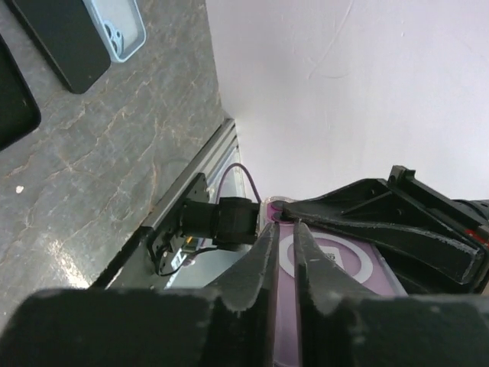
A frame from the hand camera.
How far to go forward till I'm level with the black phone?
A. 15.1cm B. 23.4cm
B.
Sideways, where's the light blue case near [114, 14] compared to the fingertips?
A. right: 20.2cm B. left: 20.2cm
B.
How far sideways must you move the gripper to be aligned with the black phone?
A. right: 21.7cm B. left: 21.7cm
B.
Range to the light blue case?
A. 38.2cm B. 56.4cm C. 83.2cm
A.
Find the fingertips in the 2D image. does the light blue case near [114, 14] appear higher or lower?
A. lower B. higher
B.
